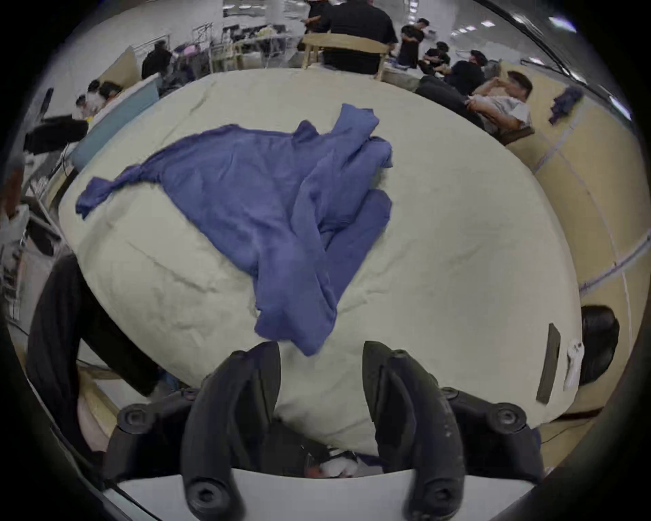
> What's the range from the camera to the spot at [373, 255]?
Maybe 8.3 inches.
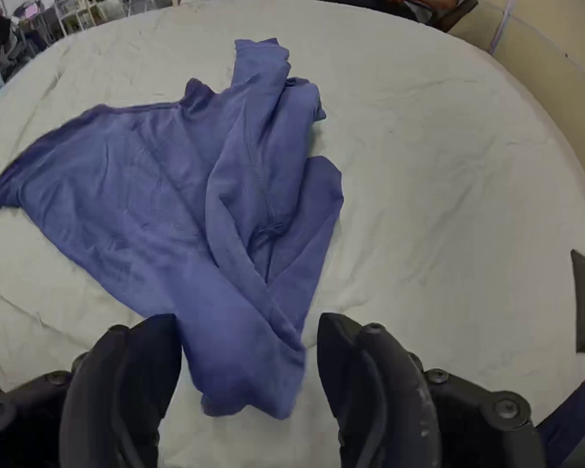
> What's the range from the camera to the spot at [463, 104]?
Maybe 13.5 inches.
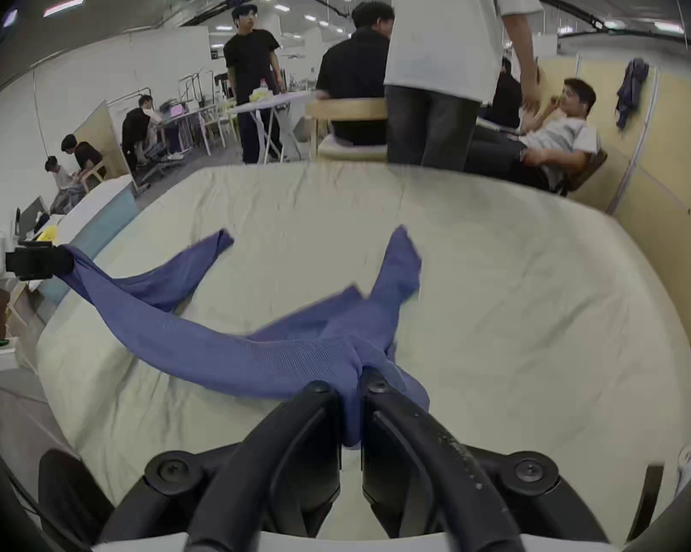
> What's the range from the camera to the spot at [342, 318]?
Maybe 14.9 inches.
